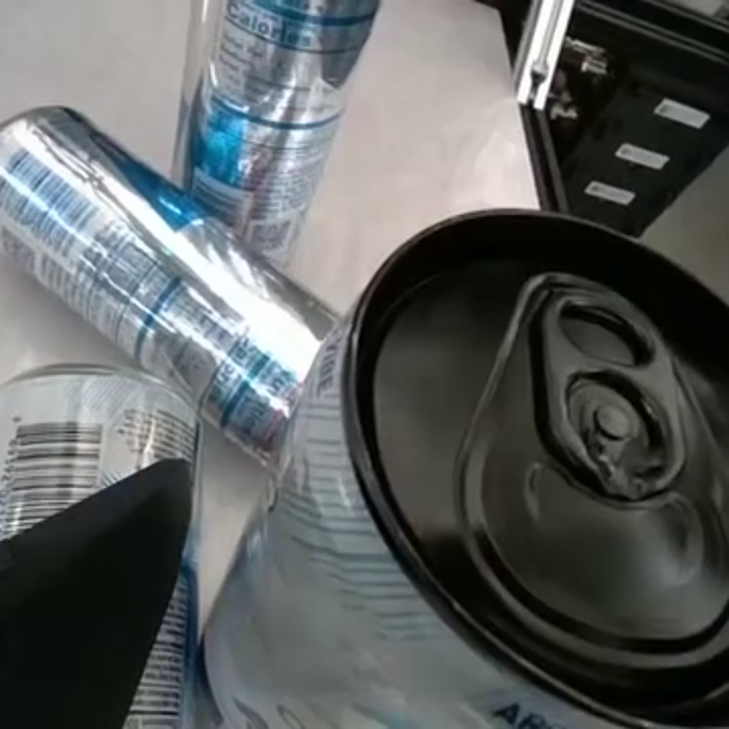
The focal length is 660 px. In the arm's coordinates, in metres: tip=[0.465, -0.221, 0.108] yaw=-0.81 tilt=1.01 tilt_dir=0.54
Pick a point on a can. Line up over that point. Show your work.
Can: at (215, 322)
Spot straight below the gripper: (406, 485)
Gap right in the image ≈ -0.031 m
Gap up in the image ≈ 0.071 m
Image right, in the arm's axes = (cos(yaw), sin(yaw)) = (cos(-0.81), sin(-0.81)) = (0.689, -0.724)
Image up, in the arm's axes = (-sin(yaw), cos(yaw)) = (0.724, 0.689)
Move = gap right × image right + gap up × image up = -0.031 × (0.689, -0.724) + 0.071 × (0.724, 0.689) = (0.030, 0.071) m
New position = tip + move = (0.465, -0.221) + (0.030, 0.071) = (0.495, -0.150) m
Distance to move = √(0.030² + 0.071²) = 0.077 m
Lined up before moving (within 0.02 m)? 0.077 ≥ 0.02, so no
